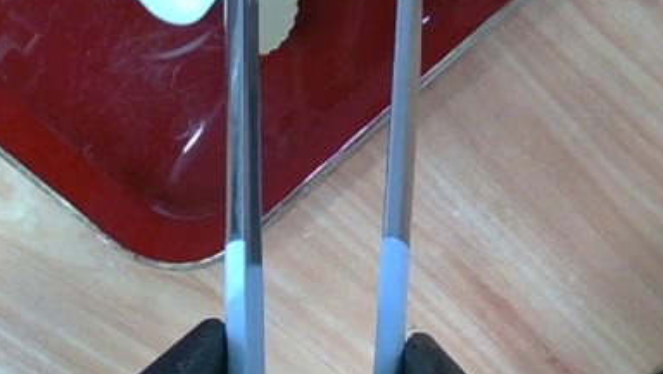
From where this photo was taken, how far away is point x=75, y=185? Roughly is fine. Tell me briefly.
Roughly 25 cm.
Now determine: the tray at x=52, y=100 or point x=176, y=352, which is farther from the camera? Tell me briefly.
Farther: the tray at x=52, y=100
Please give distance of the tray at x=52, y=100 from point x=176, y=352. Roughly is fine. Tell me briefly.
Best guess: 14 cm.
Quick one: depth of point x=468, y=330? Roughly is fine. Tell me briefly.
Somewhere near 28 cm.
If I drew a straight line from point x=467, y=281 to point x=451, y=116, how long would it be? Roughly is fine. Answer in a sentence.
That's roughly 6 cm.
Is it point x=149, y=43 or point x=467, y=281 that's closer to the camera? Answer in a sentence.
Point x=149, y=43 is in front.
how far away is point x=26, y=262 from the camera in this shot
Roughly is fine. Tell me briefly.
Roughly 27 cm from the viewpoint.
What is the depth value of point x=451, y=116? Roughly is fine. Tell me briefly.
About 25 cm from the camera.
